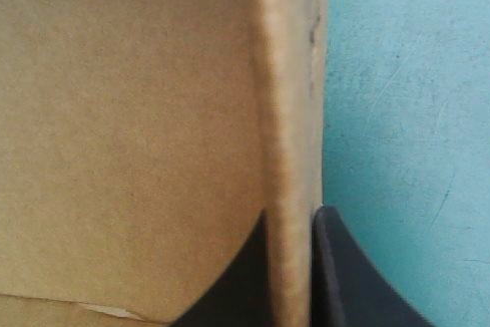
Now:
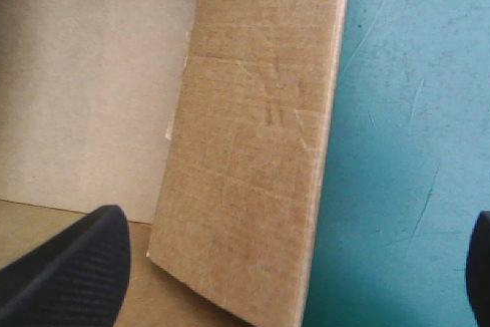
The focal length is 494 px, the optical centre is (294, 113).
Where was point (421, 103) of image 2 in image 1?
[443, 120]
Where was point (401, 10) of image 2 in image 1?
[431, 47]
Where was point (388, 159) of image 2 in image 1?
[413, 163]
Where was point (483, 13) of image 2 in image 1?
out of view
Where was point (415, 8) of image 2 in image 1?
[442, 46]
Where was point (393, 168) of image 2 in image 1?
[417, 170]
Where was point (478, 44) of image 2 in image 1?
out of view
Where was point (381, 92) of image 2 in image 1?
[411, 109]
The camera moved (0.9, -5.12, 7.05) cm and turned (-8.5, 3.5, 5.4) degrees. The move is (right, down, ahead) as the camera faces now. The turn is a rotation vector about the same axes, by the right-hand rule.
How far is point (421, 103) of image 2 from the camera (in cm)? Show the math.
Match in image 1: (443, 120)
Lens distortion: small
With the camera's turn undone = (443, 120) rotated by (8.5, -3.5, -5.4) degrees = (409, 34)
Shift in y = 34 - 103 = -69 px
Pixels from centre = 34 - 113 = -79 px
Depth = (focal length * move down - pixels from centre * move ahead) / shift = (494 * (-5.12) - (-79) * 7.05) / (-69) = (-2529.28 - (-556.95)) / (-69) = -1972.33 / (-69) = 28.6 cm
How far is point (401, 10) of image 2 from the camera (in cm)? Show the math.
Match in image 1: (431, 47)
Lens distortion: small
With the camera's turn undone = (431, 47) rotated by (8.5, -3.5, -5.4) degrees = (393, -40)
Shift in y = -40 - 10 = -50 px
Pixels from centre = -40 - 113 = -153 px
Depth = (focal length * move down - pixels from centre * move ahead) / shift = (494 * (-5.12) - (-153) * 7.05) / (-50) = (-2529.28 - (-1078.65)) / (-50) = -1450.63 / (-50) = 29.0 cm
